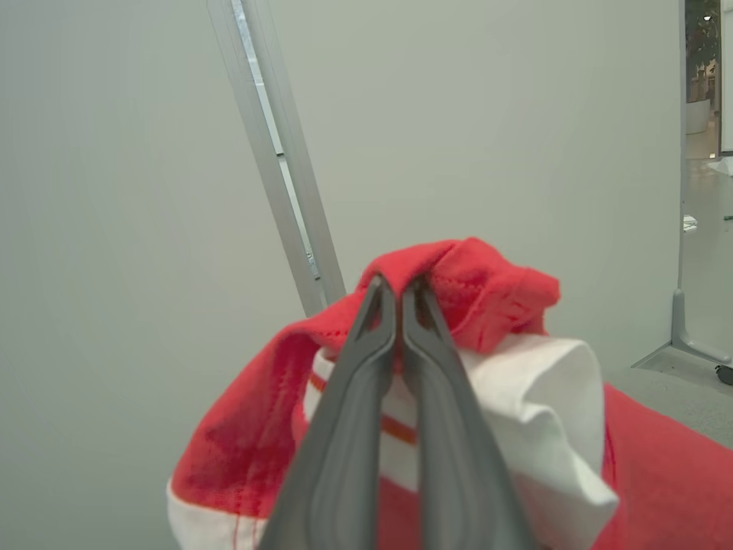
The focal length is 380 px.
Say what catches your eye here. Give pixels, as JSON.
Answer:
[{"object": "garment", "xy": [477, 290]}]

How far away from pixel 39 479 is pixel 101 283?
0.296m

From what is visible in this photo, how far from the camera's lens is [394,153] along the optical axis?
2.153ft

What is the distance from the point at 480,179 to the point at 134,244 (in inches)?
24.12

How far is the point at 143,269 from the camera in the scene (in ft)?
1.792

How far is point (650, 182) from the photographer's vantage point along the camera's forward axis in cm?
96.6

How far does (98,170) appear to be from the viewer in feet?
1.634

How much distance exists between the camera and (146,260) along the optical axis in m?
0.546

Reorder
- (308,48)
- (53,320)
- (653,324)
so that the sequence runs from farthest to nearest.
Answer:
(653,324)
(308,48)
(53,320)

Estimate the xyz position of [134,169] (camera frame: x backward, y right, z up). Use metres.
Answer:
(-0.515, -0.316, 0.145)

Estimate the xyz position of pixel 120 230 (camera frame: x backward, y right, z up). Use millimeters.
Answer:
(-525, -340, 62)

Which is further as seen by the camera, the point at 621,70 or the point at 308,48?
the point at 621,70

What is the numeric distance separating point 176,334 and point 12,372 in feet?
0.666

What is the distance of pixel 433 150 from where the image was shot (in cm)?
68.5

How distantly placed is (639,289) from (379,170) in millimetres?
888

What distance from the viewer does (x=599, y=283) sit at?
3.124 ft

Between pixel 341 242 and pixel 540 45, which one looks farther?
pixel 540 45

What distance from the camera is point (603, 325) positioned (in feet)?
3.258
